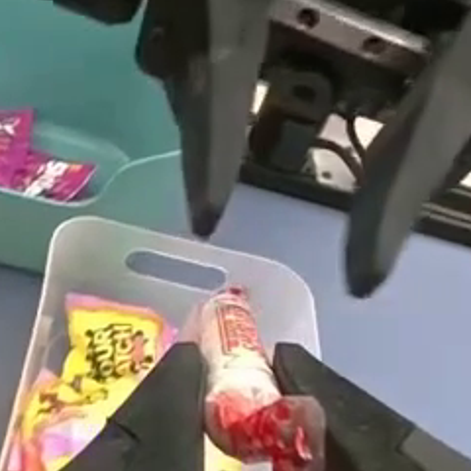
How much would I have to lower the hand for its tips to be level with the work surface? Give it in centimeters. 22.2 cm
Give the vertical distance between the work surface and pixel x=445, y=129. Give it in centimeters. 24.4 cm
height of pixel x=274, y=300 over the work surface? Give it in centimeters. 6.5 cm
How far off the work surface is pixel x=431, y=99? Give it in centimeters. 24.7 cm
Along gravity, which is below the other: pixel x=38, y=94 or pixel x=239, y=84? pixel x=38, y=94
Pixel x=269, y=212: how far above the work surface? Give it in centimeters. 0.0 cm
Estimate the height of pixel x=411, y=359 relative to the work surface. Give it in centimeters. 0.0 cm
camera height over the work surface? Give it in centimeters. 30.7 cm
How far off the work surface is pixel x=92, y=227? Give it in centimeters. 8.0 cm
